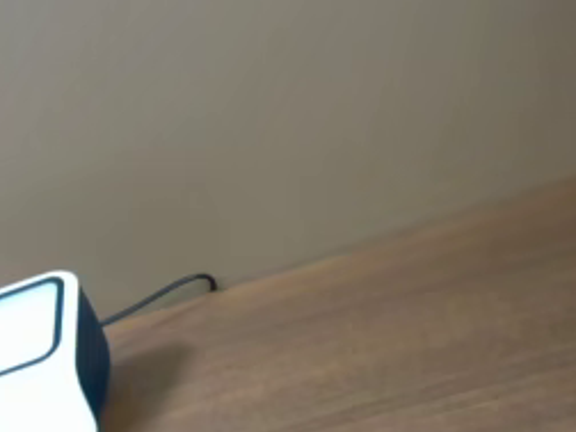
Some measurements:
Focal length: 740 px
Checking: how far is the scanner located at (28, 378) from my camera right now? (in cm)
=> 47.2 cm.
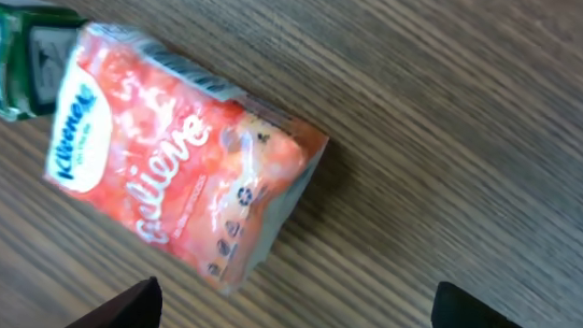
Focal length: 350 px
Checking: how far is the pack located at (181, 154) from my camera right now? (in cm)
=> 9.1 cm.
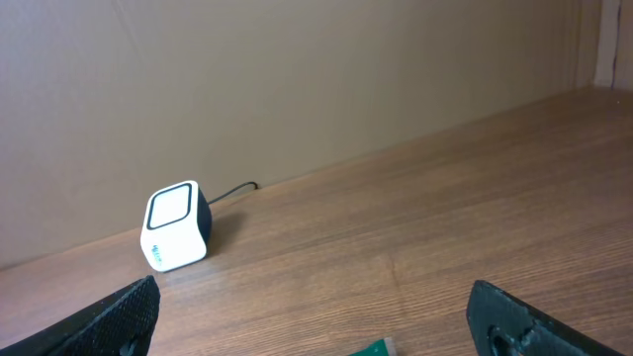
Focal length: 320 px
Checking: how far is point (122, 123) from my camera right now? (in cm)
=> 57.5 cm.
